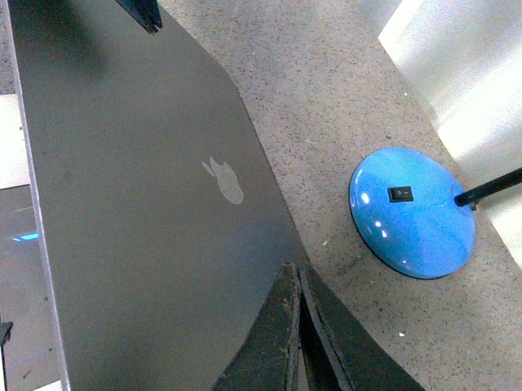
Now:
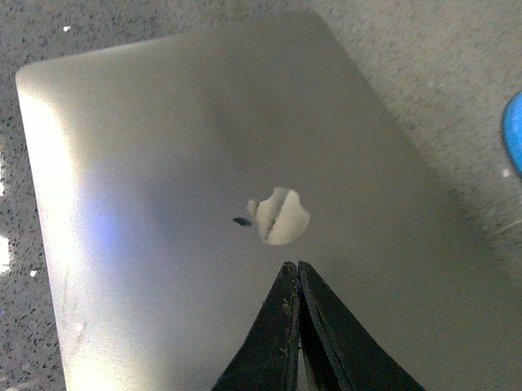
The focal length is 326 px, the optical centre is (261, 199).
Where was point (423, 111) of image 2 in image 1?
[296, 162]
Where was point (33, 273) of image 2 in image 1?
out of view
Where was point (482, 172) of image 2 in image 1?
[327, 212]
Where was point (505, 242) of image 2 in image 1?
[329, 264]
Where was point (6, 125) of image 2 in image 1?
out of view
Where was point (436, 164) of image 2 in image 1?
[295, 204]
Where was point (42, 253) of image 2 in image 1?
out of view
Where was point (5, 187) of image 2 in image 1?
out of view
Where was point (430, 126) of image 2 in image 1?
[298, 174]
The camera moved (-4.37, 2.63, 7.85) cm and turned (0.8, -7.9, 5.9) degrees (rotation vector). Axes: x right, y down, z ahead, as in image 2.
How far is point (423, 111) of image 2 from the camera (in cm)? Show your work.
In image 1: (296, 162)
Lens distortion: small
With the camera's turn undone = (296, 162) rotated by (-0.8, 7.9, -5.9) degrees = (338, 160)
Disparity in x = 338 - 423 = -85 px
Pixels from centre = 338 - 261 = 77 px
Depth = (focal length × move right - pixels from centre × move ahead) / disparity = (326 × (-4.37) - 77 × 7.85) / (-85) = (-1424.62 - 604.45) / (-85) = -2029.07 / (-85) = 23.9 cm
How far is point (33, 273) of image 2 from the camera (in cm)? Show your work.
In image 1: out of view, so can't triangulate
Depth ≈ 15.7 cm
